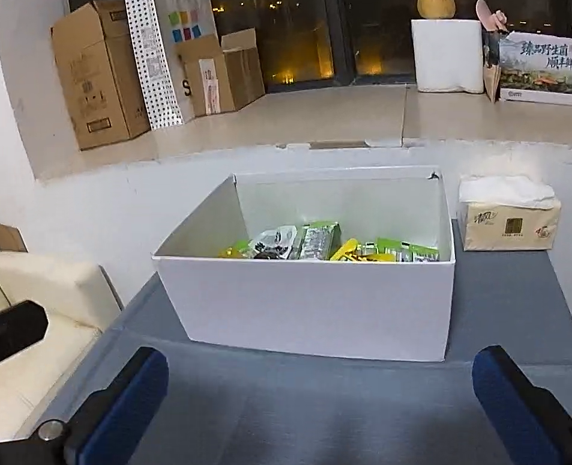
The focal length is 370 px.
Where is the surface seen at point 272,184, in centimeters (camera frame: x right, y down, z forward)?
(-1.8, -6.5, 50.2)

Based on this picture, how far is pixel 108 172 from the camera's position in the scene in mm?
716

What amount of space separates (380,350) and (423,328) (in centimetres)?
5.1

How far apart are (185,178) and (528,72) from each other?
73.7cm

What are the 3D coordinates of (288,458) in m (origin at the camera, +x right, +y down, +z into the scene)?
(-0.001, 0.186, 0.265)

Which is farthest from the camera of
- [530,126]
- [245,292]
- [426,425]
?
[530,126]

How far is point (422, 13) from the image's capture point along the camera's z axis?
0.73 meters

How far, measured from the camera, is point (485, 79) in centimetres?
68.6

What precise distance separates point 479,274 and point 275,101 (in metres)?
0.71

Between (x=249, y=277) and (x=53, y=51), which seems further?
(x=53, y=51)

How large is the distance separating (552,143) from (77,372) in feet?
2.35

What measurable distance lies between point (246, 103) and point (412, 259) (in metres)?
0.71

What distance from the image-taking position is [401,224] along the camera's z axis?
470 mm

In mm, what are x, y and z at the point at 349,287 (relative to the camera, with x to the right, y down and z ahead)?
(51, 45, 296)

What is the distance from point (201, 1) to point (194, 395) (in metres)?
1.05

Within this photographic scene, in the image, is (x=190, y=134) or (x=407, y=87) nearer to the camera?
(x=190, y=134)

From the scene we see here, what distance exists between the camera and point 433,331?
297 millimetres

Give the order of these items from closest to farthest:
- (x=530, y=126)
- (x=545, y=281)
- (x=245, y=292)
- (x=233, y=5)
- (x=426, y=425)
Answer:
1. (x=426, y=425)
2. (x=245, y=292)
3. (x=545, y=281)
4. (x=530, y=126)
5. (x=233, y=5)

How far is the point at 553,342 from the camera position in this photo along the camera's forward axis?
293 mm

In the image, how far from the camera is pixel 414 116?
0.61 m

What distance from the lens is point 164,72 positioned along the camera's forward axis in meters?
0.84

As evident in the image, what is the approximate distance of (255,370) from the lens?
1.162 ft

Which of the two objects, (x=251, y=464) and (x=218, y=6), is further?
(x=218, y=6)
